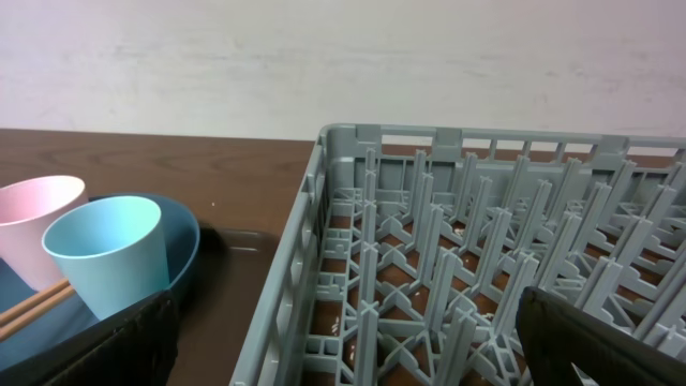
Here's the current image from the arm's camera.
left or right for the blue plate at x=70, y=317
Left
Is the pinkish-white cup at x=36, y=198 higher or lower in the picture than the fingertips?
Higher
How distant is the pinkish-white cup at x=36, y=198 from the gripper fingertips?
About 350 mm
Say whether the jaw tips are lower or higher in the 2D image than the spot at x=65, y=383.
Higher
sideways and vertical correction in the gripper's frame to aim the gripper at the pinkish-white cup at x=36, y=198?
275 mm left / 64 mm down
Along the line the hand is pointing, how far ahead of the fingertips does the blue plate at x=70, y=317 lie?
About 143 mm
